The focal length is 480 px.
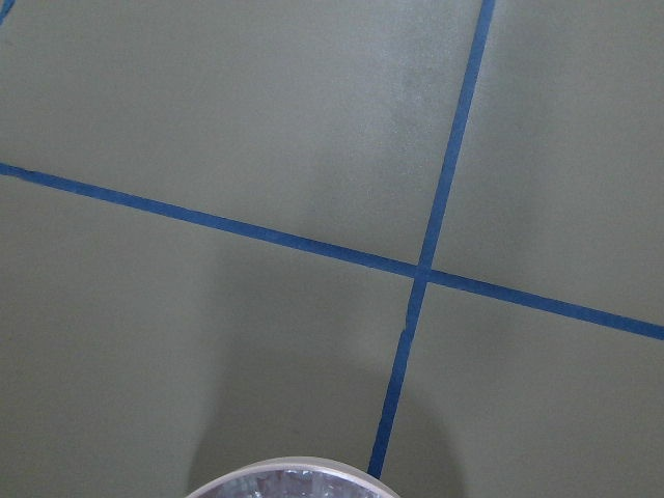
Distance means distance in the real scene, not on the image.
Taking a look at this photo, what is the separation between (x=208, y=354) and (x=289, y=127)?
7.53 inches

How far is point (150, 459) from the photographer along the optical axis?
1.200ft

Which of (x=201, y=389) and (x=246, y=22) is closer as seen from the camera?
(x=201, y=389)

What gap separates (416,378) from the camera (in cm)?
36.0

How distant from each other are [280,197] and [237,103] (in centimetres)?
8.7

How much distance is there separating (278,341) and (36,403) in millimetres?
198

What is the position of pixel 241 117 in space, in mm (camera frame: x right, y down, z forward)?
(-75, -106, 391)

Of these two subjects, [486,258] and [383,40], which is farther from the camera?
[383,40]

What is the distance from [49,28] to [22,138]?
9.9 centimetres

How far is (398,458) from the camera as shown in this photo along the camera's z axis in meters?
0.354

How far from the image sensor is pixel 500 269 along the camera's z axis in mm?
364

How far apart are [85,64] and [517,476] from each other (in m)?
0.474

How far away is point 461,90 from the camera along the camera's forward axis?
0.382 metres

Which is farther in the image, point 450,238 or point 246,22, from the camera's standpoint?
point 246,22

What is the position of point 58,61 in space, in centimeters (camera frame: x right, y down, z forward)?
(-23.4, -15.8, 40.8)

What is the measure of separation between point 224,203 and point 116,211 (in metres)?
0.089

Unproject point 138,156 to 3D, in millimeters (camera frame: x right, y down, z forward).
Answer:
(-160, -75, 394)

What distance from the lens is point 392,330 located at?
365mm

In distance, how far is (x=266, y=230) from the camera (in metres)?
0.380

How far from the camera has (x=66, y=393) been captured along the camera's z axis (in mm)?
376

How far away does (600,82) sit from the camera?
375 mm
